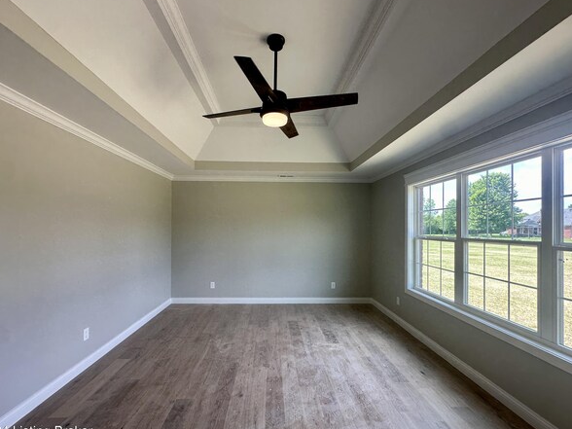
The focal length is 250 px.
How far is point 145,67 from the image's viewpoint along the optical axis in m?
2.20

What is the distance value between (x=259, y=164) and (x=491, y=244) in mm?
3314

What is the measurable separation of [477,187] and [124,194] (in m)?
4.15

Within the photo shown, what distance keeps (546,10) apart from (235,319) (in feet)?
14.2

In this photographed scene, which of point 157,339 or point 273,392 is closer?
point 273,392

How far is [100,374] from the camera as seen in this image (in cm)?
248

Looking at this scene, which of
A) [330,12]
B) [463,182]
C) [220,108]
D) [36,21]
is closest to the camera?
[36,21]

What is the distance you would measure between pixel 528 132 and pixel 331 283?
145 inches

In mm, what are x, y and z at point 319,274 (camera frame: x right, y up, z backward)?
(645, -1180, -4935)

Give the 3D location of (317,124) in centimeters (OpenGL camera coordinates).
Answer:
(48, 140, -397)

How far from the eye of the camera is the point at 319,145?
166 inches

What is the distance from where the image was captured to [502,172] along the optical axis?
7.79 ft

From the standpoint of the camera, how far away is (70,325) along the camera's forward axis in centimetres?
237

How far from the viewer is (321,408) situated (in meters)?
2.06

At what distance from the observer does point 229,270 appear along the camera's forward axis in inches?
191

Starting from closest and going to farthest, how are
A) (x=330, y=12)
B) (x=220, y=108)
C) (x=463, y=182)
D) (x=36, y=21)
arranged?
1. (x=36, y=21)
2. (x=330, y=12)
3. (x=463, y=182)
4. (x=220, y=108)

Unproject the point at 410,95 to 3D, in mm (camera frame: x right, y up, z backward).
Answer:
(1134, 1087, -2375)

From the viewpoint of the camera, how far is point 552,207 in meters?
1.90

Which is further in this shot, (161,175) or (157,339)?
(161,175)

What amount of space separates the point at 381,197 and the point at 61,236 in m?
4.48

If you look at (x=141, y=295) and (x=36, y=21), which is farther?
(x=141, y=295)

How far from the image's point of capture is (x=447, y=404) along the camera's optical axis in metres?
2.13

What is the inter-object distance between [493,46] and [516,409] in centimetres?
265
